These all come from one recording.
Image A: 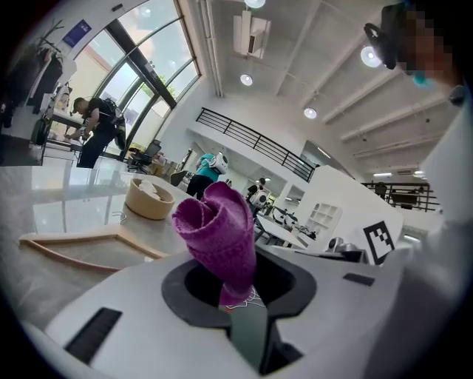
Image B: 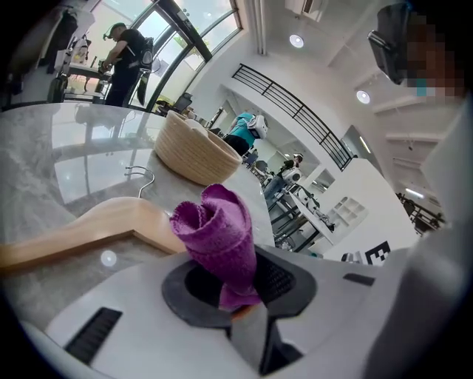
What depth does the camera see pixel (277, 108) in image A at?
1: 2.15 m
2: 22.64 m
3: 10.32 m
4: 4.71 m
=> 4
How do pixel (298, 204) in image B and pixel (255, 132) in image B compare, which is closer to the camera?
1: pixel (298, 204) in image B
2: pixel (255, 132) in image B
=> 1
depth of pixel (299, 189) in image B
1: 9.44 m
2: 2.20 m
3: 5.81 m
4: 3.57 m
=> 4
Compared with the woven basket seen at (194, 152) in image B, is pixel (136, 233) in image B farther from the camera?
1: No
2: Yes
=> 1
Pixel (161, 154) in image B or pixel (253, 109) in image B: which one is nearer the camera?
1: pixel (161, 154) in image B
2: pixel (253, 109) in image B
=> 1
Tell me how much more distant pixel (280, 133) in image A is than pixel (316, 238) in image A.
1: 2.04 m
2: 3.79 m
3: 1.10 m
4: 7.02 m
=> 1
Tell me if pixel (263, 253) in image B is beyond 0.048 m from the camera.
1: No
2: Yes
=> 2
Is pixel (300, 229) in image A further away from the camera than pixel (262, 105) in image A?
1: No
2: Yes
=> 1
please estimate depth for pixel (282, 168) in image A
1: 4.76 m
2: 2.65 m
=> 1
